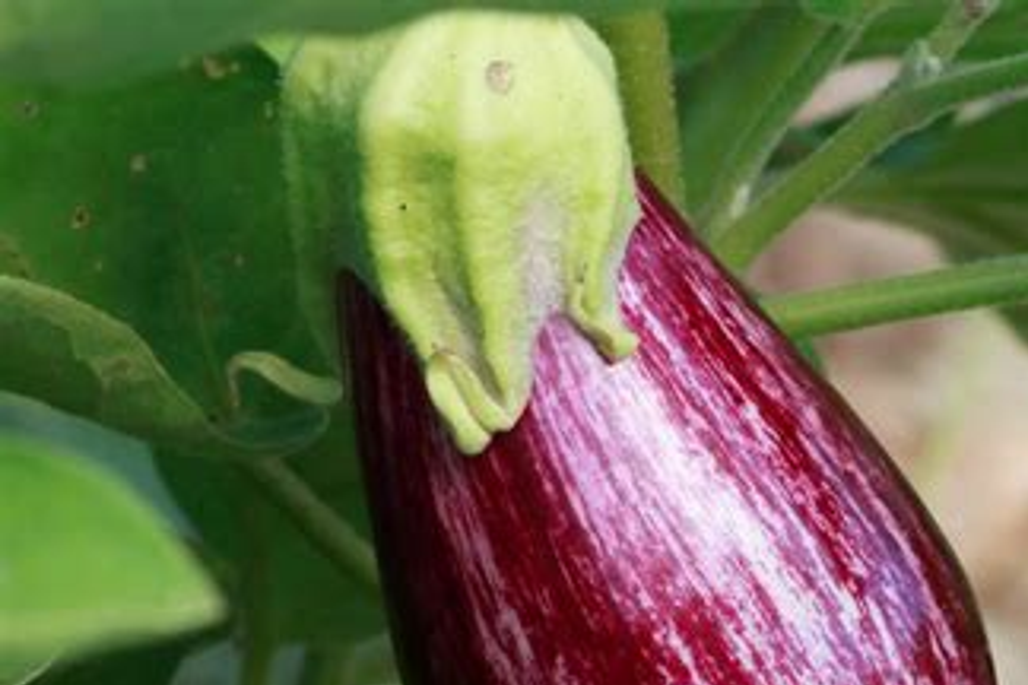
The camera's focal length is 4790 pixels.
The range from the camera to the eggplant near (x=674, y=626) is 28.0 inches.
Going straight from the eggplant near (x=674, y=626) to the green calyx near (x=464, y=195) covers 3.0 inches.
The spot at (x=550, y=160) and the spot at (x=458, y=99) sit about 0.7 inches from each other.
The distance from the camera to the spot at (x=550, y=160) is 26.9 inches.
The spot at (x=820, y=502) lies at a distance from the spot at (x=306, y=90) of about 4.0 inches.
